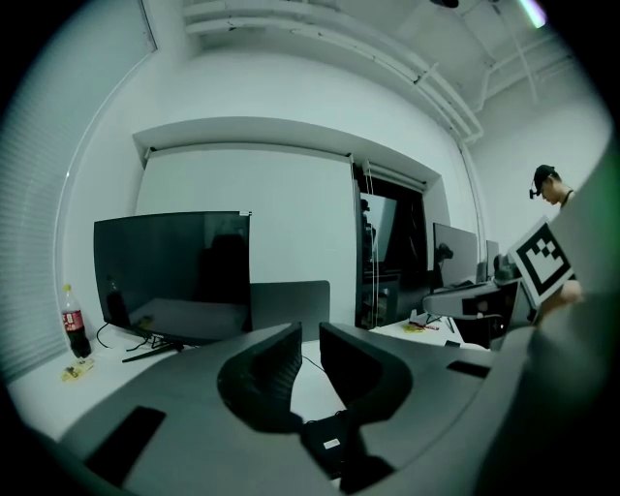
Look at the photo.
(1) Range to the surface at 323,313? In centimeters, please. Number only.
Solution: 52.3
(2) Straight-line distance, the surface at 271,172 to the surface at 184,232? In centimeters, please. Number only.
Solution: 57.0
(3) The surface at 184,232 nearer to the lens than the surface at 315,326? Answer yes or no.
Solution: Yes.
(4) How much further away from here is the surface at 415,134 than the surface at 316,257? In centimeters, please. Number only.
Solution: 13.7
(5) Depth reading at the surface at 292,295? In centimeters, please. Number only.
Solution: 49.7
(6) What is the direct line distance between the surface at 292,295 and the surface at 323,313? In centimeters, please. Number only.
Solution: 13.9
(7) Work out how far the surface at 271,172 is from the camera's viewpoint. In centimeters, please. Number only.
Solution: 72.6
